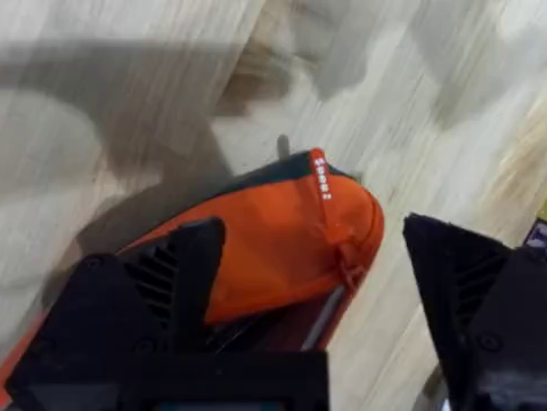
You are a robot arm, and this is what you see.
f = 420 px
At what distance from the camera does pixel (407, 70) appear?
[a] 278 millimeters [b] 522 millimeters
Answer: a
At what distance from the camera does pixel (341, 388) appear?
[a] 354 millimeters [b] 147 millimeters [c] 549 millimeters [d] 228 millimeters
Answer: a
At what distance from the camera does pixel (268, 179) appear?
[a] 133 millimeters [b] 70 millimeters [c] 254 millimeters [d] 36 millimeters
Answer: c
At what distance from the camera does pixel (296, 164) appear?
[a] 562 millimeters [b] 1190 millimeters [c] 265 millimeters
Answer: c
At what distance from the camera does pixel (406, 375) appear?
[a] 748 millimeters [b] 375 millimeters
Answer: b
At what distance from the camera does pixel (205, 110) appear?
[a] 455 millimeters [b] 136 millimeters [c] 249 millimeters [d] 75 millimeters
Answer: c
